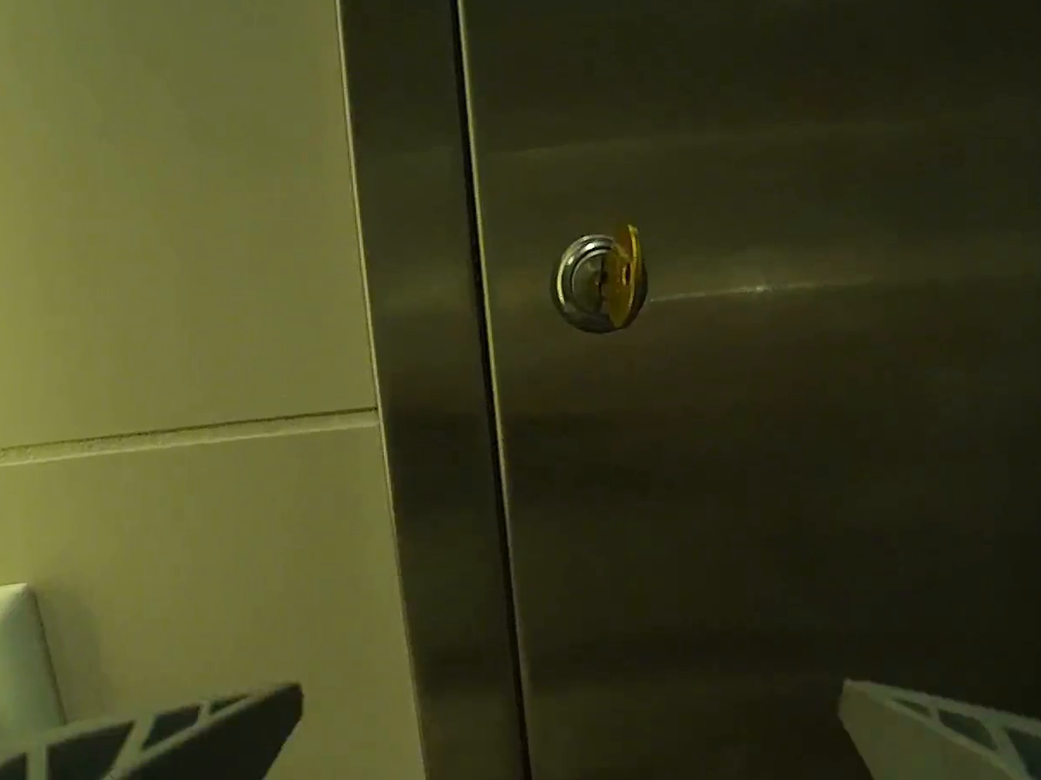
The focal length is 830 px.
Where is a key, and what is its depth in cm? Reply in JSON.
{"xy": [622, 279], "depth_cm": 19.3}
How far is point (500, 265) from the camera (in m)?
0.187
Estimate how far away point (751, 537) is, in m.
0.212
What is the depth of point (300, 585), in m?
0.196
